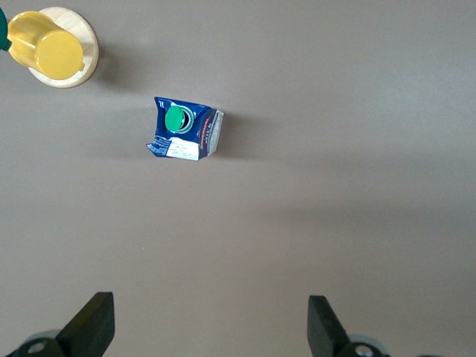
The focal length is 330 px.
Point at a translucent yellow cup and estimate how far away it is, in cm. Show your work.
Location: (45, 48)
Edge pixels: (34, 68), (56, 25)
Size in the image = √((56 − 34)² + (68 − 25)²) = 48 px
Physical size ≈ 6.4 cm
Depth = focal length × physical size ÷ size in the image = 330 × 6.4 ÷ 48 = 44.0 cm
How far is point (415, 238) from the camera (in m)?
0.614
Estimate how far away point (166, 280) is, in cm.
65.1
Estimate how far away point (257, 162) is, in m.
0.598
